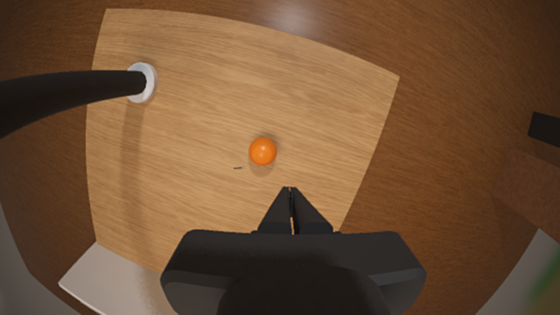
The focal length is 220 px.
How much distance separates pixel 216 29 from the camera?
0.39 metres

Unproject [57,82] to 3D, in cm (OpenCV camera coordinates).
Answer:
(-25.9, -8.7, 15.8)

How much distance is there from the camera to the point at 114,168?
19.12 inches

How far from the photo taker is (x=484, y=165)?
4.569ft

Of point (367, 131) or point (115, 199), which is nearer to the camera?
point (367, 131)

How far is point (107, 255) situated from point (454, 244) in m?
2.63

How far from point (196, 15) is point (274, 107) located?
0.26 metres

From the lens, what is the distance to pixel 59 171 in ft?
4.67

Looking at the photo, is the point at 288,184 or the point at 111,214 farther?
the point at 111,214

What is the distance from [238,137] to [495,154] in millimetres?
2220

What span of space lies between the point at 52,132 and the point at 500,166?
4.23 meters

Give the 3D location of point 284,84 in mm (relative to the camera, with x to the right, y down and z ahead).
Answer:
(10, -145, 429)

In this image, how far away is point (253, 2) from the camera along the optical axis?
1.09m

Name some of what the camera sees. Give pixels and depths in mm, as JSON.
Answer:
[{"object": "ball", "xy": [262, 151], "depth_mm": 413}]

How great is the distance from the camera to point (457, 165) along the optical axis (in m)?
1.39

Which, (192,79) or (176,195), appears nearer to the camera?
(192,79)

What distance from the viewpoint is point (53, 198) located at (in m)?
1.52

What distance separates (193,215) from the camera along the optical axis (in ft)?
1.71
